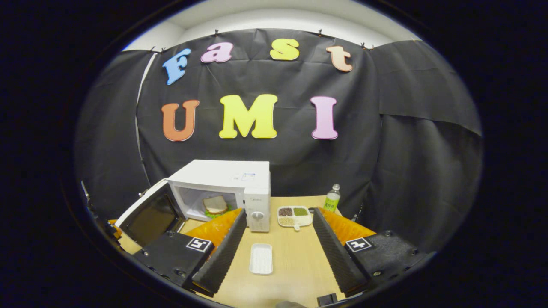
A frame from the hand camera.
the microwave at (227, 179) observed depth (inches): 19
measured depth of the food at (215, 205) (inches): 22
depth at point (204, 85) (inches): 27
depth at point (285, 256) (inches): 15
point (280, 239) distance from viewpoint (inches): 18
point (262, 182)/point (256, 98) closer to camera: point (262, 182)
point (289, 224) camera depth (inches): 22
